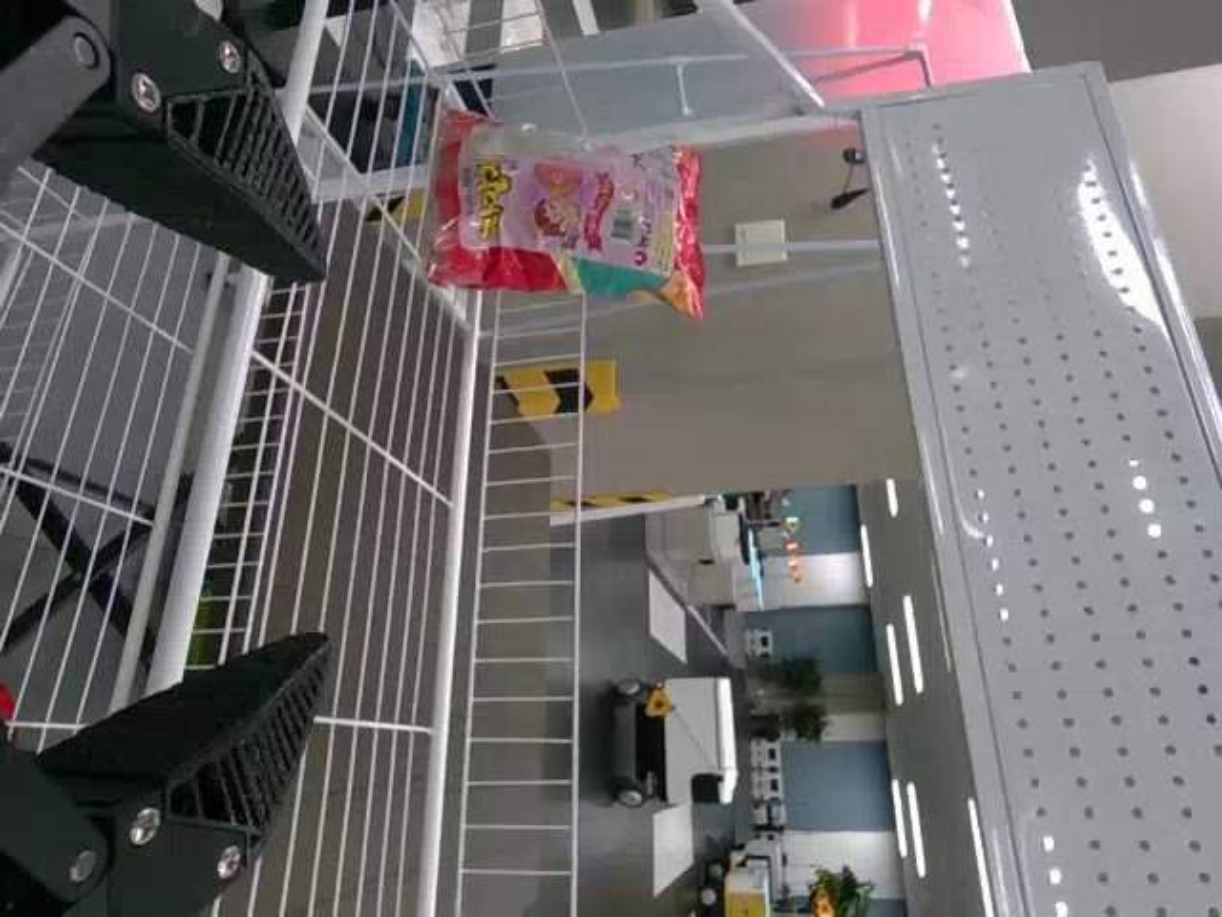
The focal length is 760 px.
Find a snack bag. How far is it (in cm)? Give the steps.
Pixel: (545, 211)
Endpoints: (436, 195), (698, 229)
Apparent span = √((698 - 436)² + (229 - 195)²) = 264 px
True span ≈ 20.5 cm
Distance from the camera = focal length × true span / apparent span = 760 × 20.5 / 264 = 59.0 cm
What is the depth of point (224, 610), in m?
0.602
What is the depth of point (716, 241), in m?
1.862
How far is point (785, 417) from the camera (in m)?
1.898
